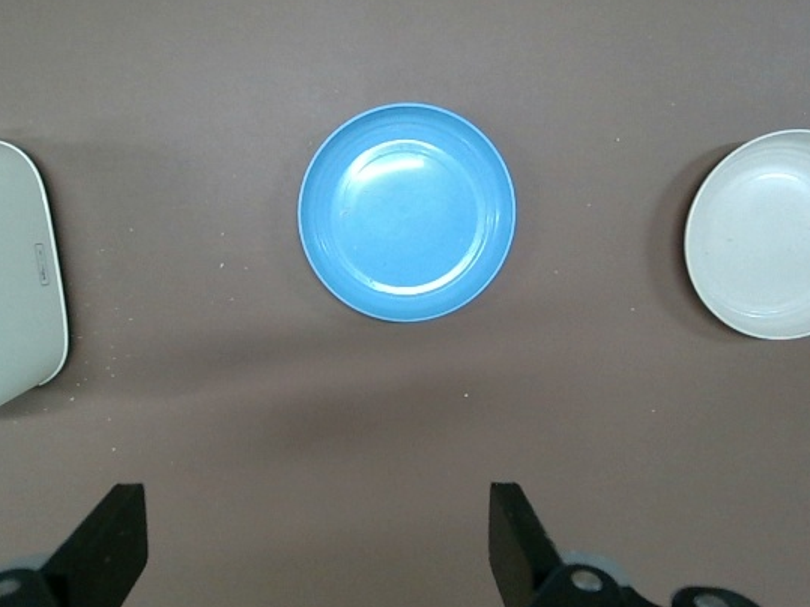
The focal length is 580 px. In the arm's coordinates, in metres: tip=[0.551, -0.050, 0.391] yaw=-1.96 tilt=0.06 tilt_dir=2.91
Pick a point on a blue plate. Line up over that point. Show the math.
Blue plate: pixel (406, 200)
Going straight down, the gripper lands at: (341, 280)
Error right in the picture ≈ 0.062 m
Error up in the picture ≈ 0.072 m
Picture right, in the arm's axes = (cos(yaw), sin(yaw)) = (cos(-1.96), sin(-1.96)) = (-0.379, -0.925)
Picture up, in the arm's axes = (-sin(yaw), cos(yaw)) = (0.925, -0.379)
Move = error right * picture right + error up * picture up = 0.062 * (-0.379, -0.925) + 0.072 * (0.925, -0.379) = (0.043, -0.085) m
Target = tip + move = (0.551, -0.050) + (0.043, -0.085) = (0.594, -0.135) m
Length of the move = sqrt(0.043^2 + (-0.085)^2) = 0.095 m
Lined up already (within 0.02 m)? 0.095 >= 0.02, so no
